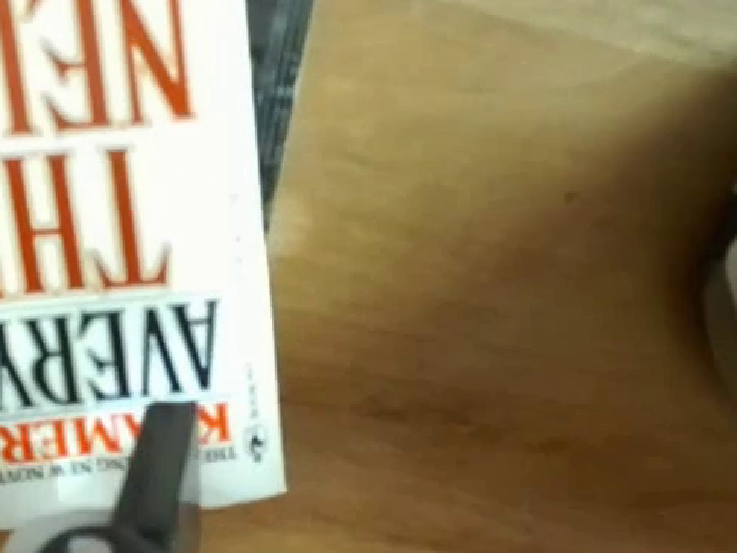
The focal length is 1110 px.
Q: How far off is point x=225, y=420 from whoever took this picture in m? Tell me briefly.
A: That's 0.177 m.
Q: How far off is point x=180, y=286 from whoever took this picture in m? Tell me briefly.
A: That's 0.169 m.
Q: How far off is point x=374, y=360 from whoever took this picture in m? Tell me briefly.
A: That's 0.231 m.
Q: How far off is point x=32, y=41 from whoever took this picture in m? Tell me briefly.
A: That's 0.156 m.
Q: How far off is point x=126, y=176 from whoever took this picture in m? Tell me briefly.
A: That's 0.163 m.
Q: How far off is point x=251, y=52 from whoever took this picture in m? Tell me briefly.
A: That's 0.177 m.
